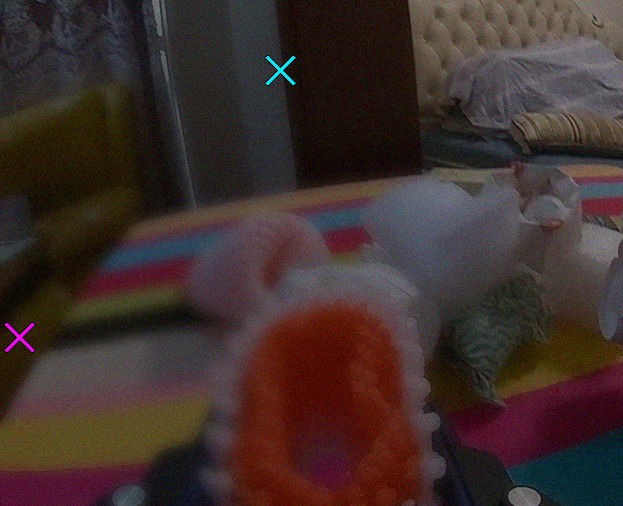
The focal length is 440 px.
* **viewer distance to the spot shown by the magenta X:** 860 millimetres.
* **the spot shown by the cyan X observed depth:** 869 millimetres.
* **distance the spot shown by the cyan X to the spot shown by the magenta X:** 831 millimetres.
